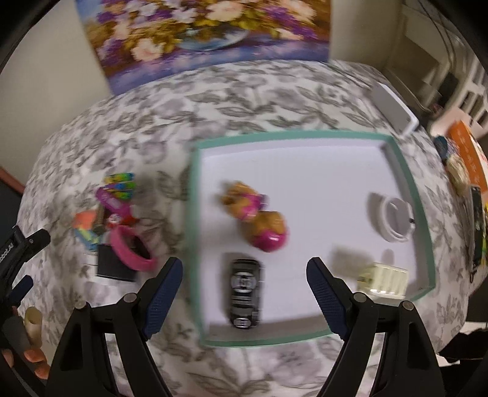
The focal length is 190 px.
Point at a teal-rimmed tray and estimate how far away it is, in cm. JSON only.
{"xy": [305, 134], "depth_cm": 21.5}
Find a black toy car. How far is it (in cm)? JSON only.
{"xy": [245, 292], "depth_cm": 15.5}
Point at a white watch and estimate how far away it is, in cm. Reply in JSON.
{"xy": [393, 221], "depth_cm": 18.4}
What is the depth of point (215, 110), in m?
0.276
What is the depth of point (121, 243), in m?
0.165
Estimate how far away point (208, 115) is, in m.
0.273
